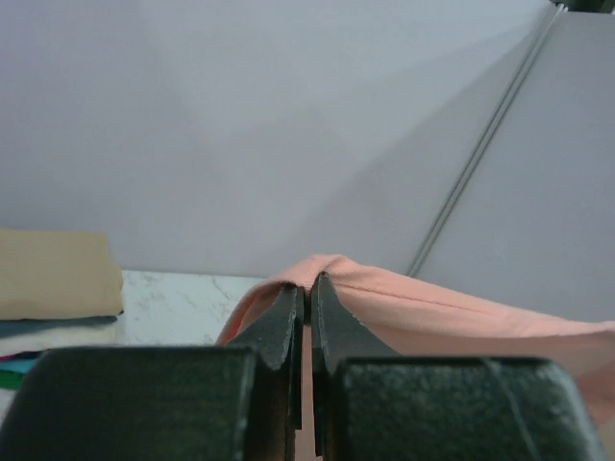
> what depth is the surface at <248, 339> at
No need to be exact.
3 inches, roughly.
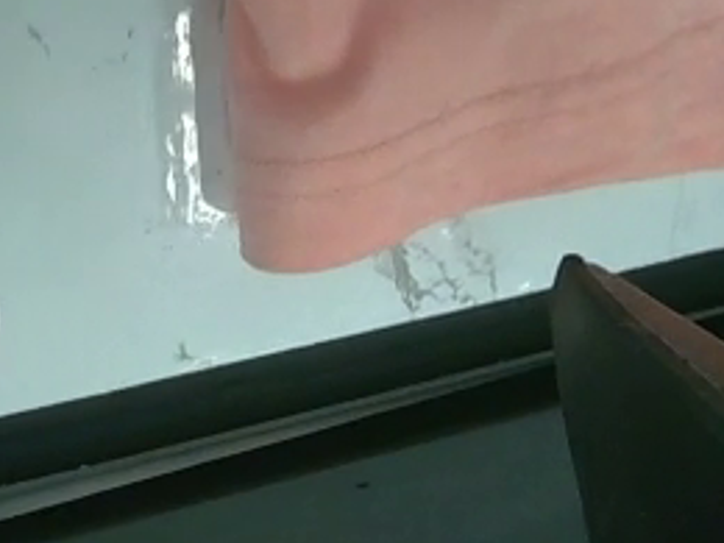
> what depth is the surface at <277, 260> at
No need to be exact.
8 inches, roughly.
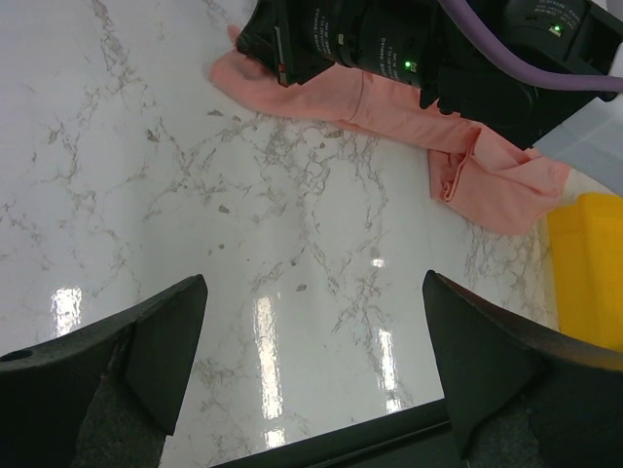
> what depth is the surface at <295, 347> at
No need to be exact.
14 inches, roughly.
